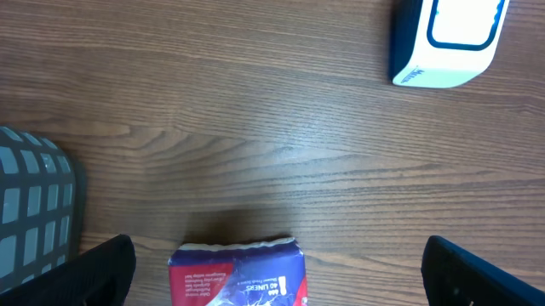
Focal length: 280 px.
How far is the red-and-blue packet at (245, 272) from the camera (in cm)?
25.9
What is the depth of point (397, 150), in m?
0.341
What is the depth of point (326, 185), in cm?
33.1
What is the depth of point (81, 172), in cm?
30.9
